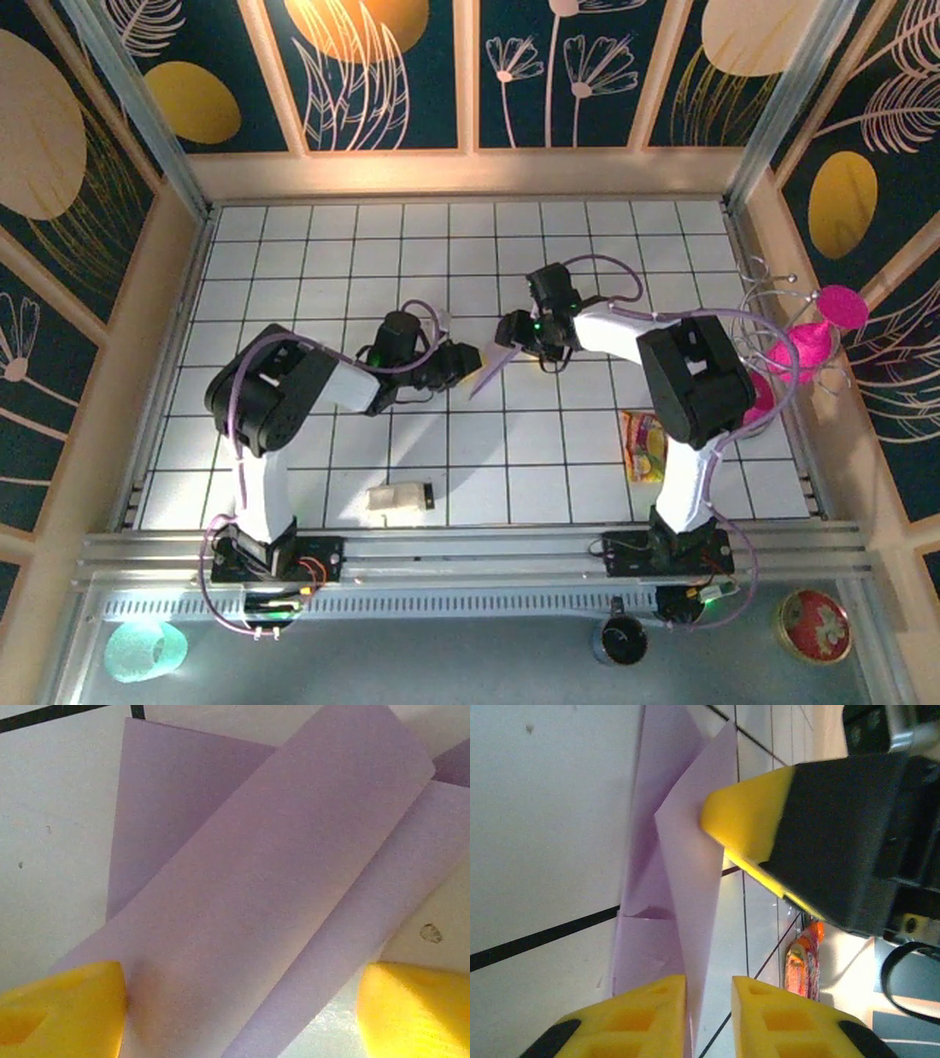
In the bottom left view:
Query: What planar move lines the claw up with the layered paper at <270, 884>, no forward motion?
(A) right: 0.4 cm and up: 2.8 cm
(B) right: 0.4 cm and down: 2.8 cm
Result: (A) right: 0.4 cm and up: 2.8 cm
